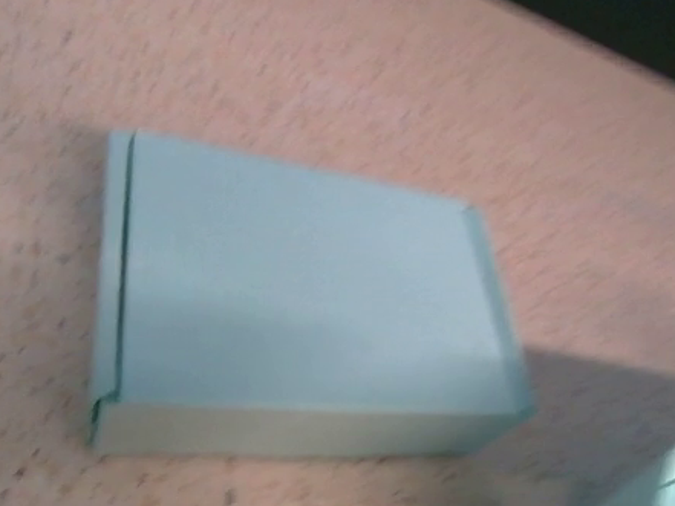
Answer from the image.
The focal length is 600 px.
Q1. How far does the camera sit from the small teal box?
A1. around 20 cm

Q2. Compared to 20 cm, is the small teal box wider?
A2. no

